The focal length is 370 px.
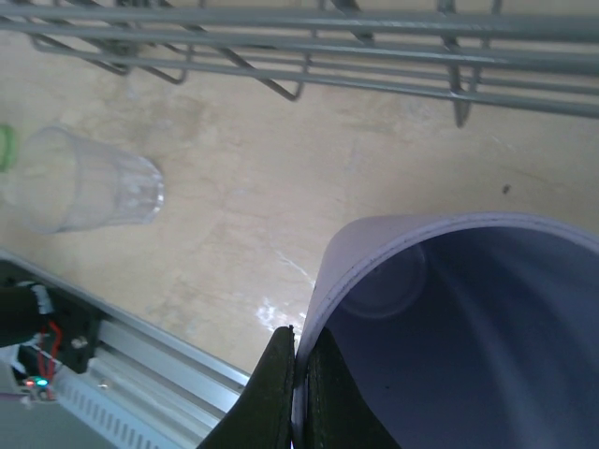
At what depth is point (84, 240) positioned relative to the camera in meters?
0.398

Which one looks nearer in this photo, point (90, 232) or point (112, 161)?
point (112, 161)

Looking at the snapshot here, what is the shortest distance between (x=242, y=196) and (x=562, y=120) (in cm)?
22.6

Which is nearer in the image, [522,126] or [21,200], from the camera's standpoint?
[522,126]

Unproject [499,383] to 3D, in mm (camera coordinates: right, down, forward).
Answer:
(73, 59, 133)

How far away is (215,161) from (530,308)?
0.860 ft

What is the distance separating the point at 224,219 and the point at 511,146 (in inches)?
8.65

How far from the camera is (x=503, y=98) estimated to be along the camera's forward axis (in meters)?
0.228

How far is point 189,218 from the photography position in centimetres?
33.4

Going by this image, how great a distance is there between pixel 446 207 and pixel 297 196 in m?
0.109

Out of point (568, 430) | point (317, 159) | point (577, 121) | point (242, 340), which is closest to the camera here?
point (568, 430)

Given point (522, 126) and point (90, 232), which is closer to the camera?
point (522, 126)

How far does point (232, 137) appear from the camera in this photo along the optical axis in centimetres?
31.7

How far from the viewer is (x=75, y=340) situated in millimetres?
373

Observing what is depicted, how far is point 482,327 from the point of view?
152 mm

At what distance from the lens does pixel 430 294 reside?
193 mm

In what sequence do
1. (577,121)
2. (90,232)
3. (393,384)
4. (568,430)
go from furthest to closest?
(90,232) → (577,121) → (393,384) → (568,430)

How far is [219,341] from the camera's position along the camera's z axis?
314mm

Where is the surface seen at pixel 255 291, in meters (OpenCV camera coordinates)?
(-0.034, 0.056, 0.301)

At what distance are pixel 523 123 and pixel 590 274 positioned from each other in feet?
0.526

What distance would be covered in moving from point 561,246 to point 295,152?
0.218 meters

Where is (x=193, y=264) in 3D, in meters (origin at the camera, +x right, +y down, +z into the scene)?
(-0.093, 0.038, 0.330)

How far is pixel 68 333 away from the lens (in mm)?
385
